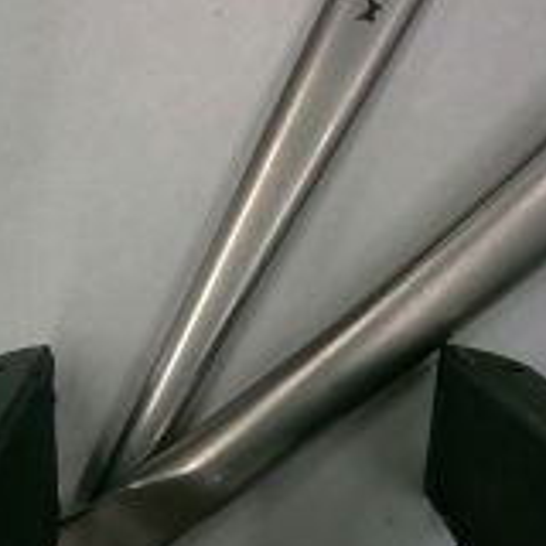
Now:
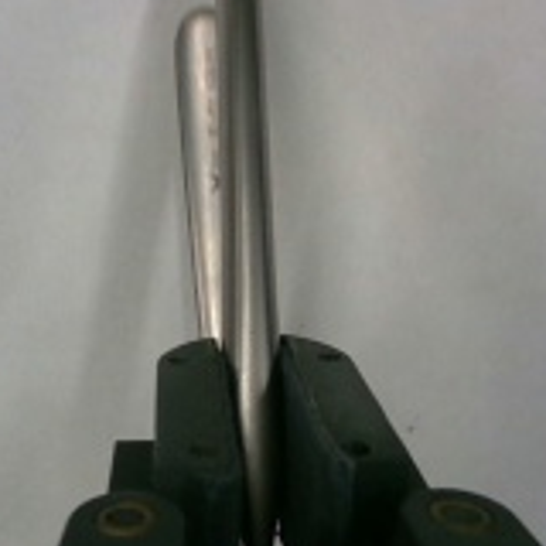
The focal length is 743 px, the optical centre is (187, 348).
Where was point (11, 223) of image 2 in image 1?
out of view
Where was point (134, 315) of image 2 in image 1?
[34, 178]
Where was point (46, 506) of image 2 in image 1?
out of view
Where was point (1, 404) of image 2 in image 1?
out of view
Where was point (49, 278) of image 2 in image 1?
out of view
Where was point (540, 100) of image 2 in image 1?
out of view
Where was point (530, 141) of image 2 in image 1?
out of view
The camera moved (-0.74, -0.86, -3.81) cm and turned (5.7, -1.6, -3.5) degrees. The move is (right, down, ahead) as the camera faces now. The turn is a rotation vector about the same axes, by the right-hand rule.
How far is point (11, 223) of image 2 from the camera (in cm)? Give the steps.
Same point in image 1: out of view, so can't triangulate
Depth ≈ 15.1 cm
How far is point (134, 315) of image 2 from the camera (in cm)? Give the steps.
Same point in image 1: (34, 178)
Lens distortion: small
Without the rotation = (34, 178) rotated by (-5.7, 1.6, 3.5) degrees = (66, 247)
Disparity in x = 66 - 134 = -68 px
Pixels from centre = 66 - 187 = -121 px
Depth = (focal length · move right - pixels from centre · move ahead) / disparity = (743 · (-0.74) - (-121) · (-3.81)) / (-68) = (-549.82 - 461.01) / (-68) = -1010.83 / (-68) = 14.9 cm
